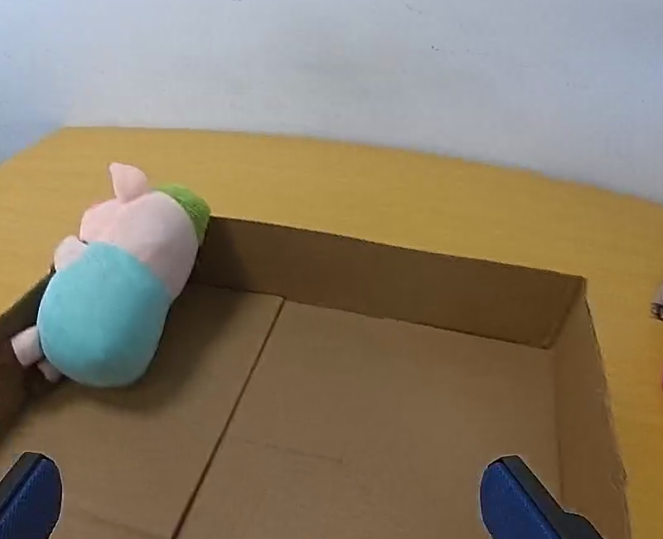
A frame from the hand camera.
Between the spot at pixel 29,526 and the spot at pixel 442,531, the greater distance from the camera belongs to the spot at pixel 442,531.
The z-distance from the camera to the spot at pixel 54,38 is 85 centimetres.
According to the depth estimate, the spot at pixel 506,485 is 10 centimetres from the camera.
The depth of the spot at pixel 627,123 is 77 centimetres.
